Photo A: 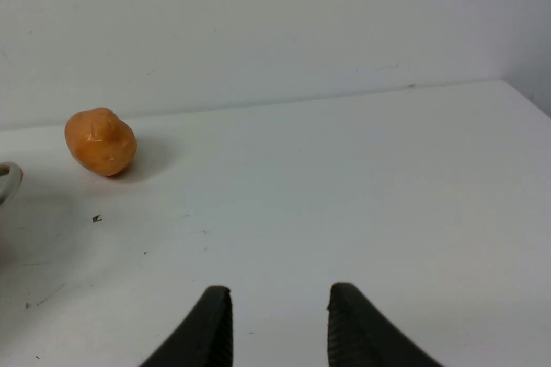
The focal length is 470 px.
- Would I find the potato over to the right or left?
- left
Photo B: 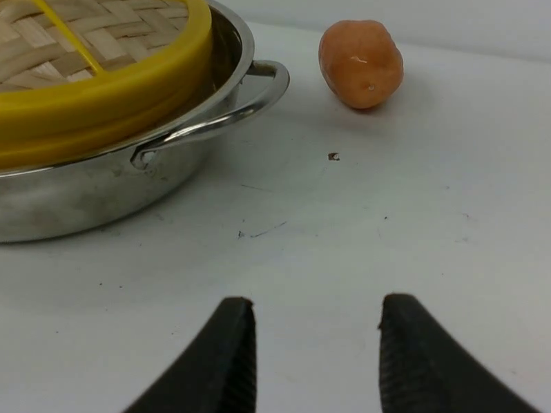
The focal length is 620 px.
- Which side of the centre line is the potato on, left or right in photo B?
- right
